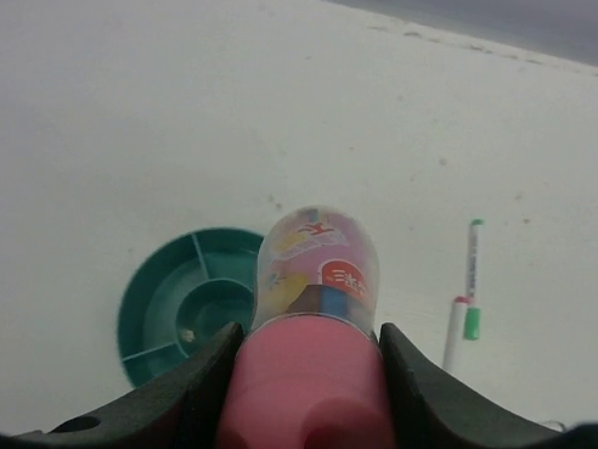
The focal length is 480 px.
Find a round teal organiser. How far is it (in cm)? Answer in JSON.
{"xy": [193, 288], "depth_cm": 32.4}
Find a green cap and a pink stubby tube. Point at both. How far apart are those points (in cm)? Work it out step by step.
Green cap: at (474, 313), depth ≈ 46.7 cm
Pink stubby tube: at (306, 435), depth ≈ 10.3 cm
Offset across the image ≈ 14.4 cm
Depth offset = 46.7 - 10.3 = 36.4 cm
Straight-line distance = √(offset across the image² + depth offset²) = √(14.4² + 36.4²) = 39.1 cm
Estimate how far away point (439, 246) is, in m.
0.481
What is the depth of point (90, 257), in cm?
42.9
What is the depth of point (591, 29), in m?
0.539
